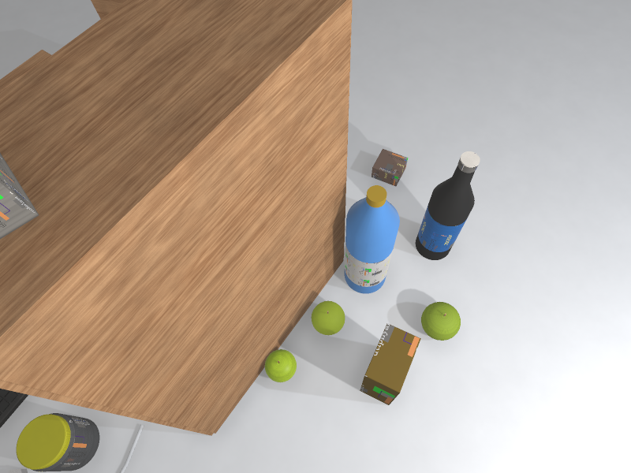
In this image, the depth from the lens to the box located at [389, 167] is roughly 100 cm.
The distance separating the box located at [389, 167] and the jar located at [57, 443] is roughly 82 cm.
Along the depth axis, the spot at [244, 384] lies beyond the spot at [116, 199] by 47 cm.
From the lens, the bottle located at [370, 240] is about 69 cm away.
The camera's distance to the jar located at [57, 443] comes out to 69 cm.
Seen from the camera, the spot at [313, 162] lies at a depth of 53 cm.
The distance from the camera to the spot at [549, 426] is 77 cm.
